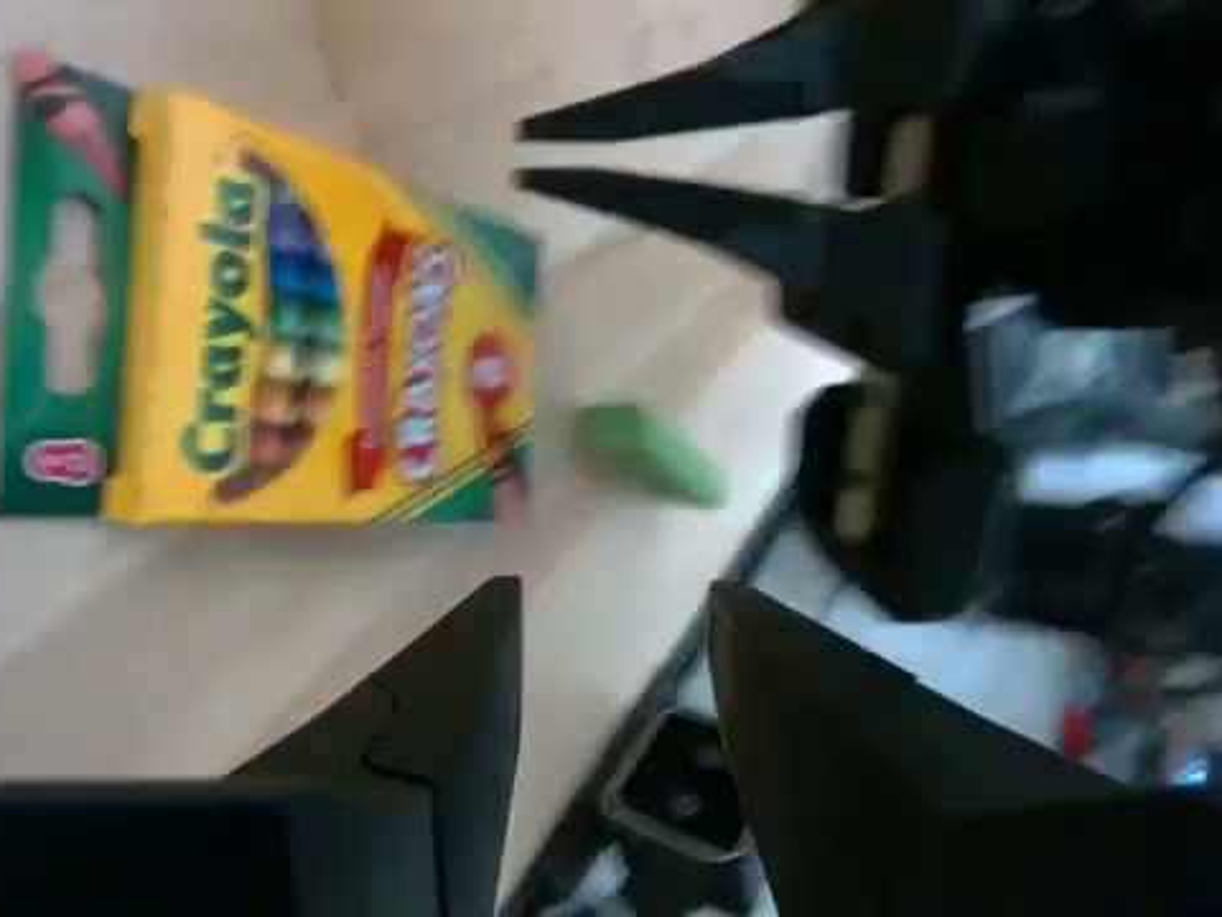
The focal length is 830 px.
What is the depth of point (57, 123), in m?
0.126
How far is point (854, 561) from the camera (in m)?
0.188
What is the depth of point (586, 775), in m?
0.252
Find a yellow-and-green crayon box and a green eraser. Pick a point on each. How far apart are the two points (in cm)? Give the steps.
Yellow-and-green crayon box: pixel (327, 373), depth: about 15.6 cm
Green eraser: pixel (622, 431), depth: about 23.2 cm
Difference across the image: about 6.4 cm
Depth difference = 23.2 - 15.6 = 7.6 cm
Straight-line distance = sqrt(difference across the image^2 + depth difference^2) = sqrt(6.4^2 + 7.6^2) = 9.9 cm
